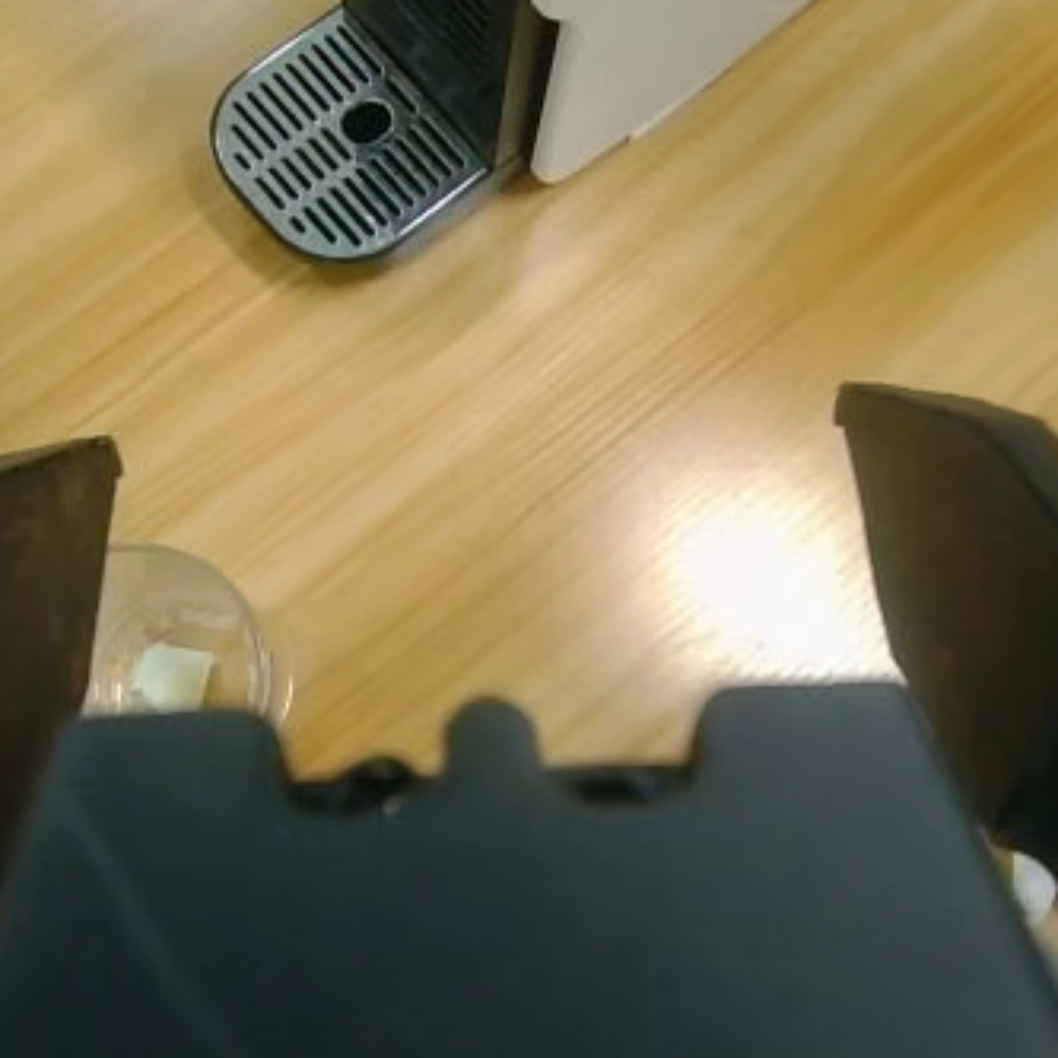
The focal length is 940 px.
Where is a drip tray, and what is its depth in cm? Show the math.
Location: (335, 147)
Opposite edges: (260, 60), (409, 234)
Size in pixels = sqrt((409 - 260)^2 + (234 - 60)^2) = 229 px
Physical size: about 8.3 cm
Distance from the camera = focal length * physical size / size in pixels = 940 * 8.3 / 229 = 34.1 cm
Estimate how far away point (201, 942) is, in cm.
4.7
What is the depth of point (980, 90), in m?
0.382
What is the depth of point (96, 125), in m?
0.353
